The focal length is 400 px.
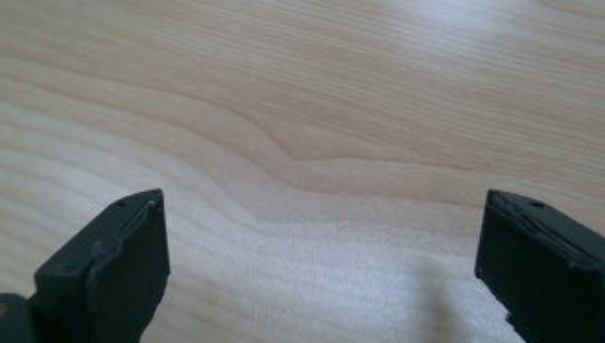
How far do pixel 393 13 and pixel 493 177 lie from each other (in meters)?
0.08

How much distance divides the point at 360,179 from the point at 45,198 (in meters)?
0.11

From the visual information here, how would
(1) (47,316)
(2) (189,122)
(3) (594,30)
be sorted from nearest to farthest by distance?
(1) (47,316) < (2) (189,122) < (3) (594,30)

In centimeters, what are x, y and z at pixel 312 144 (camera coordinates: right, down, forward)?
(0.3, -0.9, 14.2)

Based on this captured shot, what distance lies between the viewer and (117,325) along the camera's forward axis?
6.9 cm

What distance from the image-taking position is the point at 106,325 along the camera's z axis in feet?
0.21

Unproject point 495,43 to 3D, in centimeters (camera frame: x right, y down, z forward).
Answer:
(7.7, -5.1, 16.4)

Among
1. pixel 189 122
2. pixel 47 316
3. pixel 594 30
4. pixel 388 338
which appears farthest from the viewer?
pixel 594 30

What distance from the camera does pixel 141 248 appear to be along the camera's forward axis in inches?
3.12

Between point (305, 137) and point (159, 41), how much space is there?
0.08 m

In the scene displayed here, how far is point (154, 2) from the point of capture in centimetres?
18.0

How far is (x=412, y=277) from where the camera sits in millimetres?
120

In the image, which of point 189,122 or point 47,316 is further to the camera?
point 189,122

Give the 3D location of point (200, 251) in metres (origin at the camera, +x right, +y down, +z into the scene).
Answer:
(-0.032, 0.025, 0.123)

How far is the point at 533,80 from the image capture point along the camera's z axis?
15.5cm

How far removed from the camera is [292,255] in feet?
0.40

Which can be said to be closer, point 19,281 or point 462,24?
point 19,281

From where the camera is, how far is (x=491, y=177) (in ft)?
0.45

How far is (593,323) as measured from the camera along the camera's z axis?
0.07 meters

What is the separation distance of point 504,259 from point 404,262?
0.128 feet

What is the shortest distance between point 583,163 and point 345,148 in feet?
0.26

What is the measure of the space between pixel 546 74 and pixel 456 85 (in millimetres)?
35

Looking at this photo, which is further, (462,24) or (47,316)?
(462,24)
